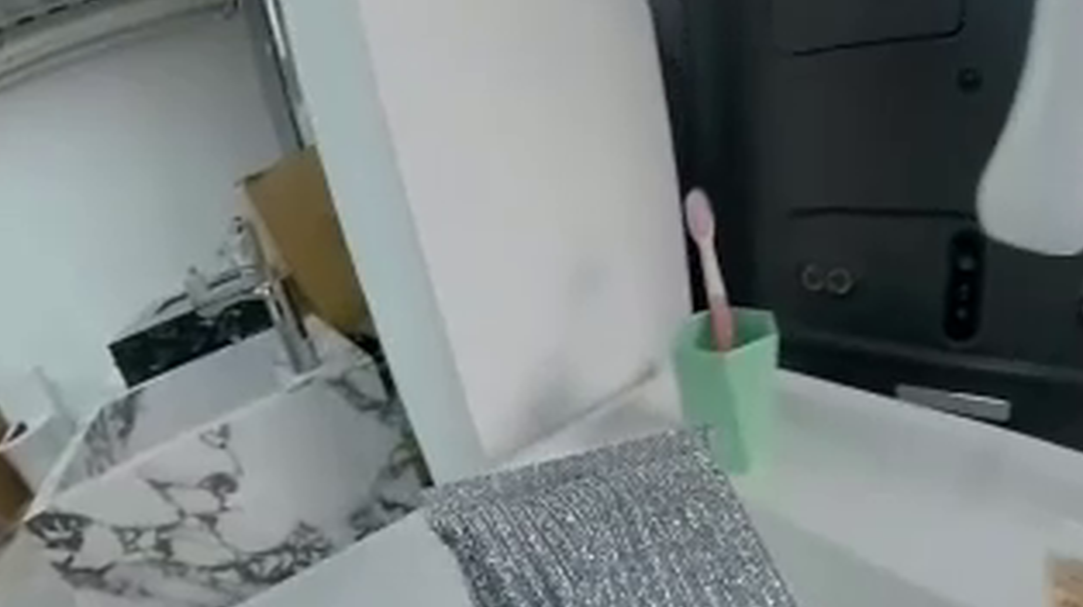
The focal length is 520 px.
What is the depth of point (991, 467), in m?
0.26
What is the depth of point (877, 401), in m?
0.32
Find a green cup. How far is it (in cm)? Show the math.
Position in the image: (722, 391)
Opposite edges: (681, 391), (774, 391)
Size in the image = 774 - 681 = 93 px
Actual size ≈ 5.7 cm
Depth = focal length · actual size / size in the image = 520 · 5.7 / 93 = 31.9 cm
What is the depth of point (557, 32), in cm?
34.4
